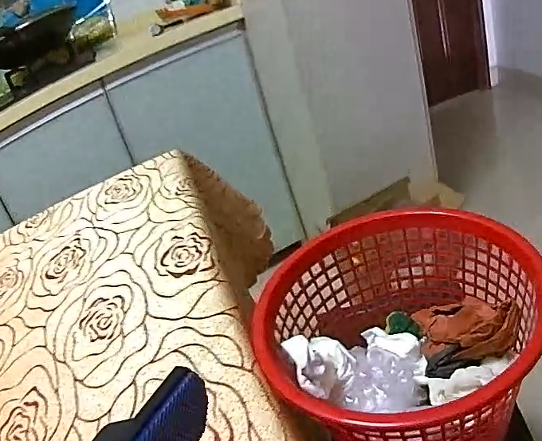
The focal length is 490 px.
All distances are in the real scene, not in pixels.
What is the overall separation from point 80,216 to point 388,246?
1.301ft

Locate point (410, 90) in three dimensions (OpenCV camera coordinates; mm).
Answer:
(329, -319, 1131)

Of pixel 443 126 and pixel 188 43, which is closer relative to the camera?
pixel 188 43

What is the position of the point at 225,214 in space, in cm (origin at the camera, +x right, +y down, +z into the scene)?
(-7.0, -0.9, 74.1)

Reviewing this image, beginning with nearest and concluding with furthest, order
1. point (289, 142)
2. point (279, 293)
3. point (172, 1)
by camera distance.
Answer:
point (279, 293) → point (289, 142) → point (172, 1)

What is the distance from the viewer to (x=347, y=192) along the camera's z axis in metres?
1.19

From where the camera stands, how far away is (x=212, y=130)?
1.27 metres

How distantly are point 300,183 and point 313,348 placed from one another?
1.01 meters

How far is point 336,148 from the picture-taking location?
1.13 meters

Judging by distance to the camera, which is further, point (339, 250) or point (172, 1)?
point (172, 1)

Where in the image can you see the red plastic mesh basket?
(281, 302)

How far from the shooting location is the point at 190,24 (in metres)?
1.14

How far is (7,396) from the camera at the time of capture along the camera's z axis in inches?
13.72

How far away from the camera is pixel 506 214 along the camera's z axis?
1.38m

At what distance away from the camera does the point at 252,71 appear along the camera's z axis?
124.5cm

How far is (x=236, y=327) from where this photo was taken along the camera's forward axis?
334 mm

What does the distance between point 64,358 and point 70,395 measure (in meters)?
0.05

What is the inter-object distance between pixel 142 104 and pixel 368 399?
3.367 ft
